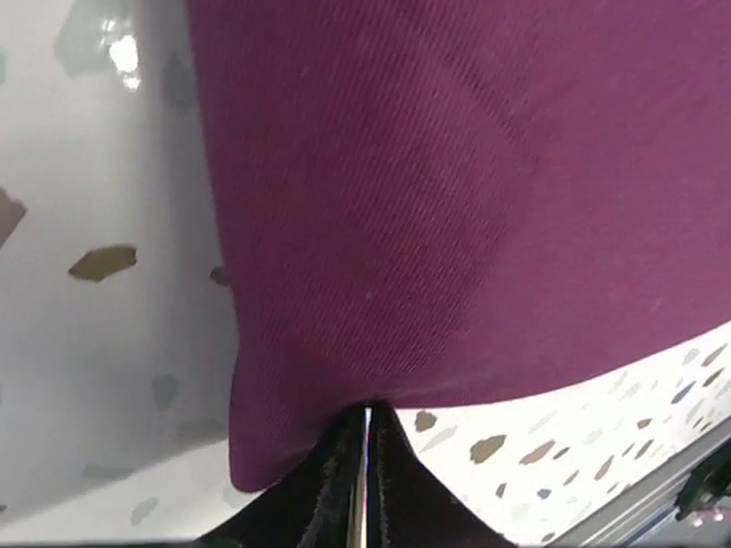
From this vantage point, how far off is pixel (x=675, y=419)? That's 35 centimetres.
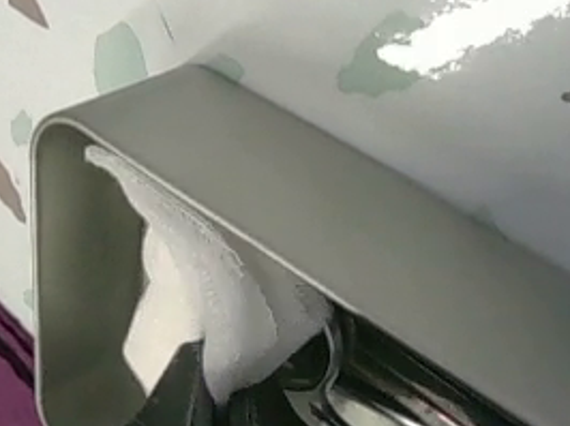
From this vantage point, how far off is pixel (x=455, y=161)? That's 12 centimetres.
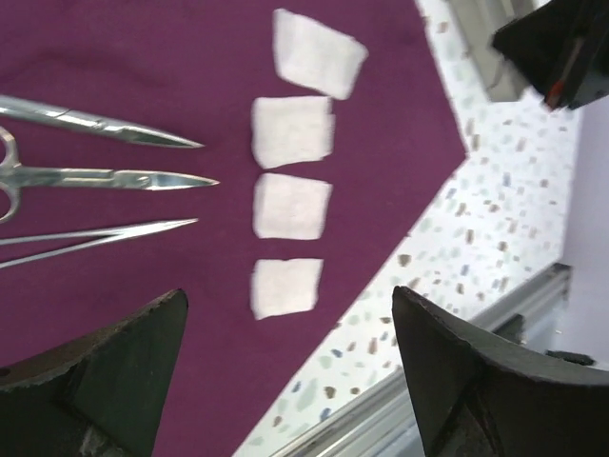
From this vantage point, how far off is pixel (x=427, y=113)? That's 37 centimetres.
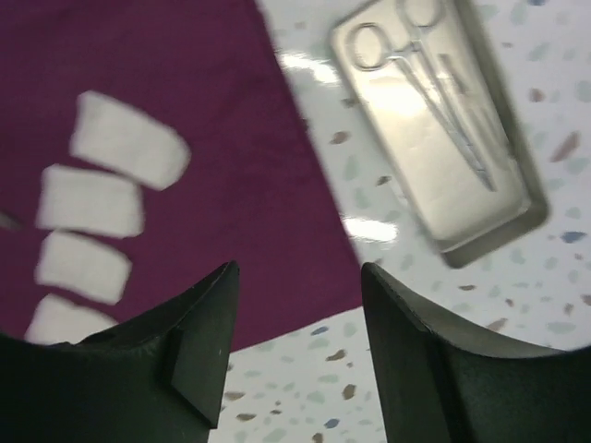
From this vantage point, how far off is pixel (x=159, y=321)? That's 8 centimetres.
